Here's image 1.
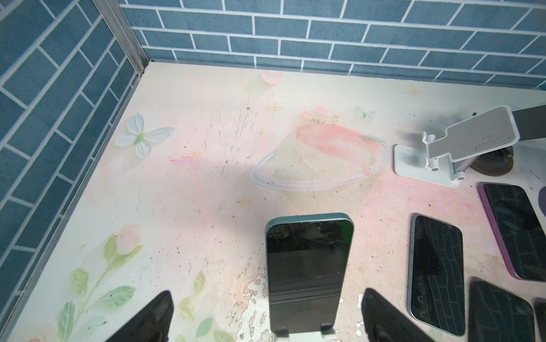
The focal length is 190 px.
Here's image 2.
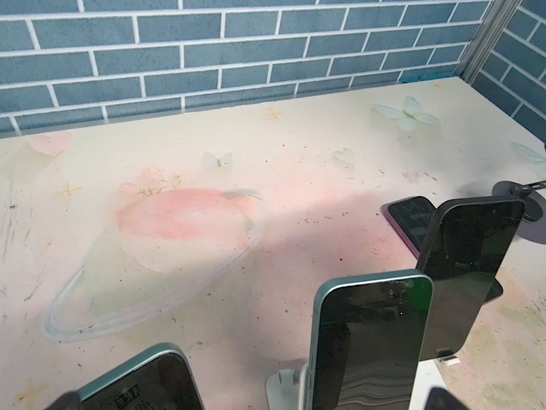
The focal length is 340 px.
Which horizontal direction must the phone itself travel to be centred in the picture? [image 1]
left
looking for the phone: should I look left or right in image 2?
right
